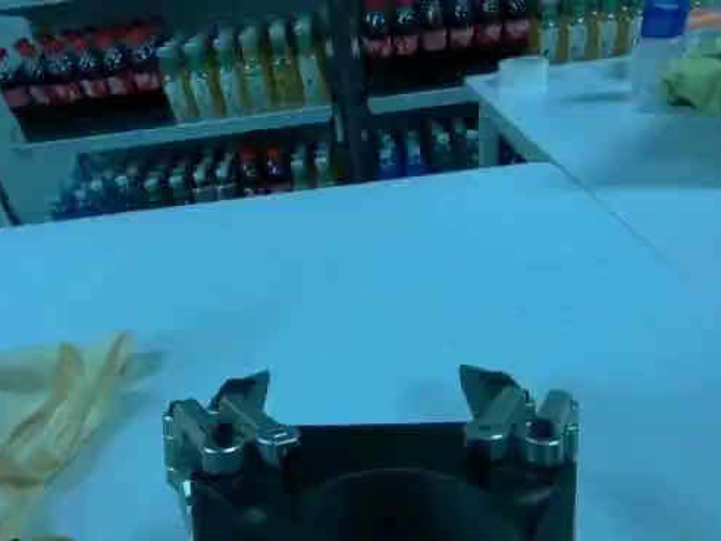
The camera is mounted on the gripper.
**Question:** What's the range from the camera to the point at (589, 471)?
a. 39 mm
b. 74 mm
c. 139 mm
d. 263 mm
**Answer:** d

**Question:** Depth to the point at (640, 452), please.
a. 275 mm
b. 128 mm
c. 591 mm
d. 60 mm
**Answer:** a

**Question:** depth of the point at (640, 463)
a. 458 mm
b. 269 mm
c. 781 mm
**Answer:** b

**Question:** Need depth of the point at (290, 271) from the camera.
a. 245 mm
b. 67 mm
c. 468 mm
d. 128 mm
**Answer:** c

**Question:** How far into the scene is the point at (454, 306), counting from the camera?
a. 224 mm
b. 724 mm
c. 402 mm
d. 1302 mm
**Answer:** c

